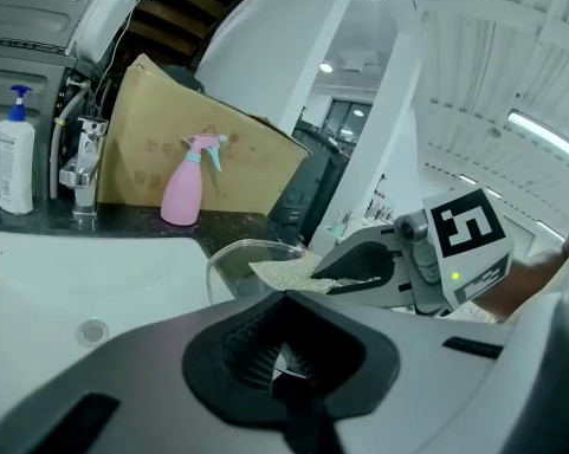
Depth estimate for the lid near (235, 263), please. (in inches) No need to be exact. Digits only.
13
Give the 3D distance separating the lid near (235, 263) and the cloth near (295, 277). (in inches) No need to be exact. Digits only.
6
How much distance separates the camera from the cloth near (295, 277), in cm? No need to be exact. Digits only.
20
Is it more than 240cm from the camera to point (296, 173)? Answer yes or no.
No.
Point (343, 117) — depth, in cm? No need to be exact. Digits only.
518
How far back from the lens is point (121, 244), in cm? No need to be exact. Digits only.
24
